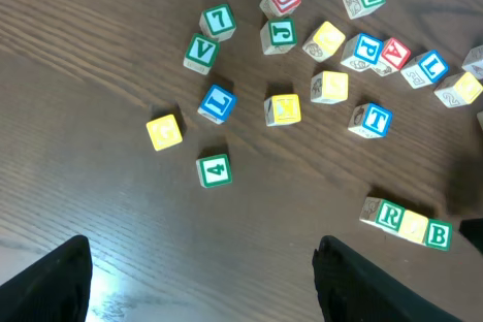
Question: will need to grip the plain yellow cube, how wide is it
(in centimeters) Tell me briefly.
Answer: About 3.8 centimeters.

